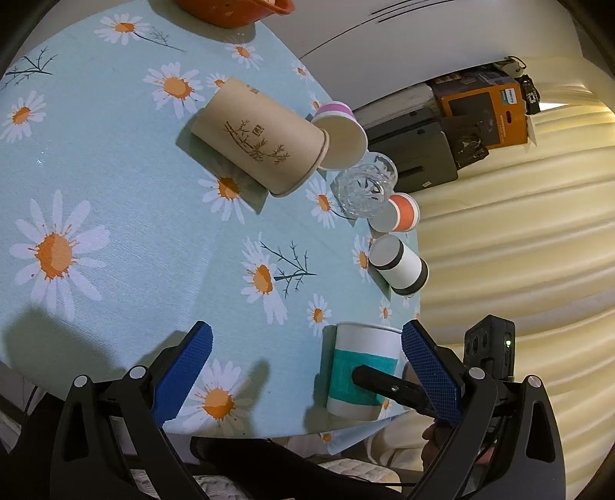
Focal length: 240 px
- distance from the tan bamboo-print cup at (261, 139) to the orange-banded cup at (400, 214): 27.6cm
- depth at the spot at (439, 255): 103.7cm
- distant one of the pink-banded cup at (342, 135), the orange-banded cup at (400, 214): The orange-banded cup
- sensor-to-spot at (171, 272) distance: 12.5cm
- the tan bamboo-print cup at (261, 139) camera range: 14.0cm
- lens-to-daisy tablecloth at (115, 173) distance: 10.0cm
- further back: the black-banded cup at (400, 265) or the spot at (128, 244): The black-banded cup at (400, 265)
